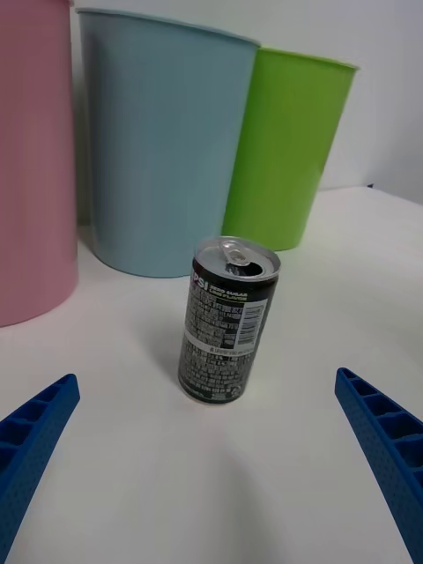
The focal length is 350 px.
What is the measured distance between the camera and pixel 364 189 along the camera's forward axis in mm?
834

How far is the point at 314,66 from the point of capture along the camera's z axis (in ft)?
1.142

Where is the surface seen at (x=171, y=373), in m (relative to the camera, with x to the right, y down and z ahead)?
(-0.029, 0.066, 0.257)

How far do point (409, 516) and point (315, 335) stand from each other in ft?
0.767

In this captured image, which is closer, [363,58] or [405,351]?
[405,351]

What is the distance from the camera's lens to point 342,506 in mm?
186

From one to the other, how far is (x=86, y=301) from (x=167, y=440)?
6.43 inches

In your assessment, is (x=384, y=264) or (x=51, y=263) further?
(x=384, y=264)

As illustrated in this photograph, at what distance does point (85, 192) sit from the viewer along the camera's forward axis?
0.444m

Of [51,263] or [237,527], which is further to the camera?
[51,263]

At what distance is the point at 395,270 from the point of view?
46.8cm

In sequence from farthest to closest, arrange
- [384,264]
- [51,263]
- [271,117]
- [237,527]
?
[384,264]
[271,117]
[51,263]
[237,527]

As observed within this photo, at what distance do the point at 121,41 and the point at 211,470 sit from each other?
0.303 metres

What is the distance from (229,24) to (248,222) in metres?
0.256

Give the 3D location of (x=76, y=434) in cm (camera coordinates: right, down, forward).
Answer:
(-8.0, 9.0, 20.5)

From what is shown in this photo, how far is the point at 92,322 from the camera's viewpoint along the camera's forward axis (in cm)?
29.7

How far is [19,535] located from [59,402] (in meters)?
0.079

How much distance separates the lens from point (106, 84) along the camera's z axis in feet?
0.925

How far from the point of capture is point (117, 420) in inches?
8.51

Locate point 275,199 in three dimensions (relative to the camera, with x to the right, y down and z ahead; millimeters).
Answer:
(80, -104, 426)

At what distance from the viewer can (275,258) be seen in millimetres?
215

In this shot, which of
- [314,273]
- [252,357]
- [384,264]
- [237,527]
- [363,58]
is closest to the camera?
[237,527]

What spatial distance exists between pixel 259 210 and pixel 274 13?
284 millimetres
